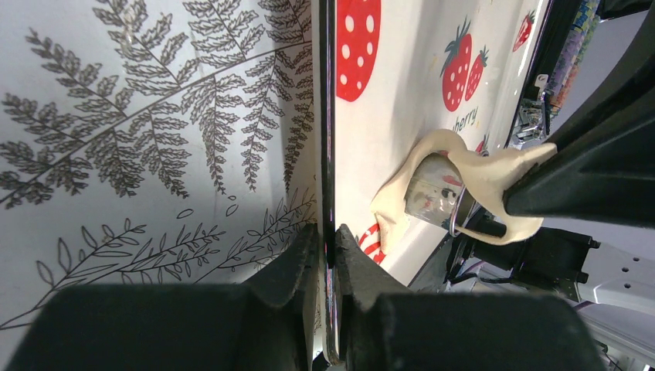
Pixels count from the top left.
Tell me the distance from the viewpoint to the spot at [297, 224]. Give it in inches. 5.6 in
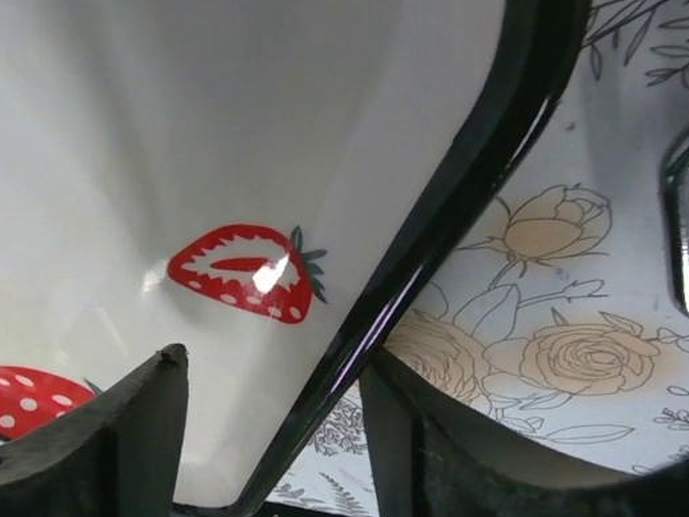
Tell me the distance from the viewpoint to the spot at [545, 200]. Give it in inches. 4.2 in
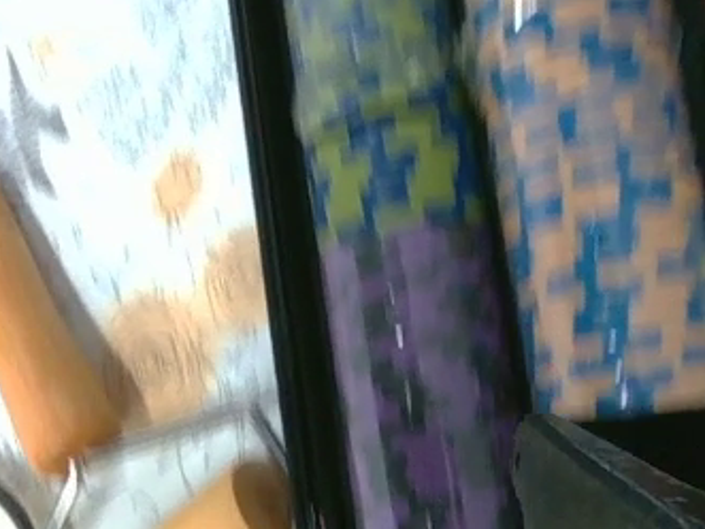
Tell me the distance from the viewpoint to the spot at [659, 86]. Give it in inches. 7.2 in
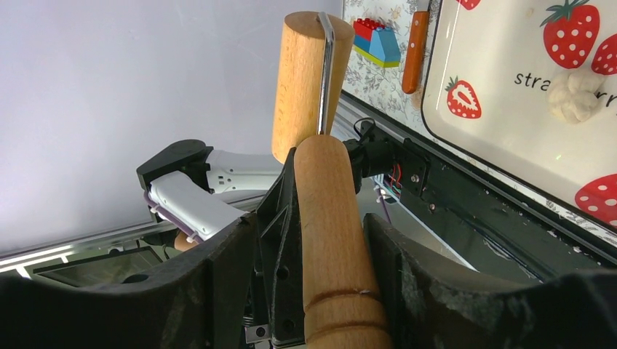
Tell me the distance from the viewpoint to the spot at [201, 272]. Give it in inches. 3.1 in
